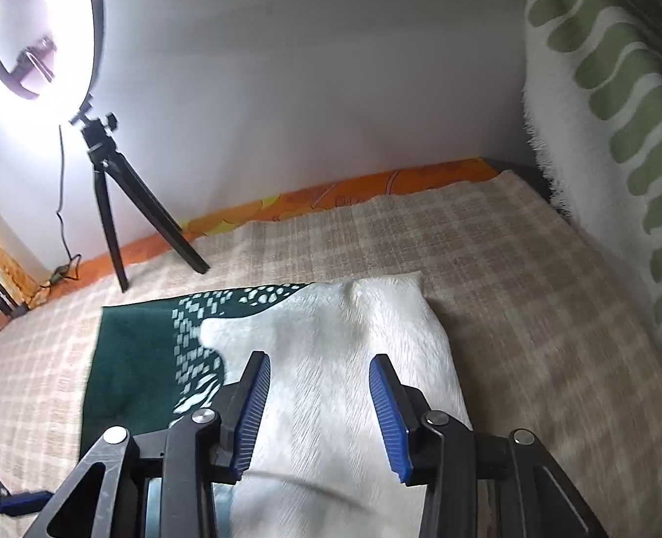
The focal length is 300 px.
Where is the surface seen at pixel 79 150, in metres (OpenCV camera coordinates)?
(-0.348, -0.170, 0.288)

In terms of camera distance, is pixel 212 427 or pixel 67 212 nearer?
pixel 212 427

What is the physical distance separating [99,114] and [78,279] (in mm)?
269

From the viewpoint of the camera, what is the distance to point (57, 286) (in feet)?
1.230

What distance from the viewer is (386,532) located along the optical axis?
0.096 m

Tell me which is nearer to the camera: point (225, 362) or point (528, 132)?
point (225, 362)

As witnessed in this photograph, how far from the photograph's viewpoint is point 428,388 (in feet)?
0.455

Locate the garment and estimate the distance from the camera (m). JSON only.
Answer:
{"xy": [338, 357], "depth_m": 0.155}

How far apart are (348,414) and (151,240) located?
39.6 cm

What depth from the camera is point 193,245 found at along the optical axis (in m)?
0.347

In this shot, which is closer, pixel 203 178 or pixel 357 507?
pixel 357 507

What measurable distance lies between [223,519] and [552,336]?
0.851 ft

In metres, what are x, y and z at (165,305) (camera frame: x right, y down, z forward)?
(-0.122, 0.026, 0.199)

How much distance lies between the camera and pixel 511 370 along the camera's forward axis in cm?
18.5

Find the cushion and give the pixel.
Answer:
(618, 136)

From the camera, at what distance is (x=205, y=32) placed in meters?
0.248

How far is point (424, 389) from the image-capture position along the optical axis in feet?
0.454

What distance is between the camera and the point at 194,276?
312 millimetres

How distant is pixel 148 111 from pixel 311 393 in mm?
381
